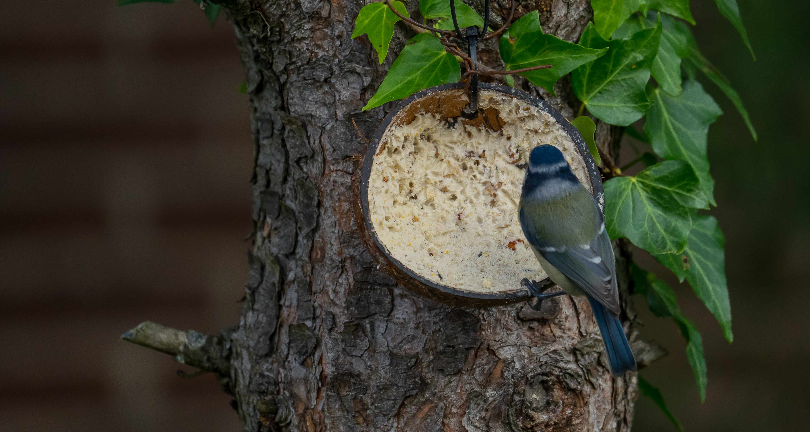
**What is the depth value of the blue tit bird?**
Somewhere near 43.6cm.

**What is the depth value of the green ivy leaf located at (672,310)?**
Somewhere near 52.1cm.

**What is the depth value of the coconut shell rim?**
Somewhere near 39.1cm.

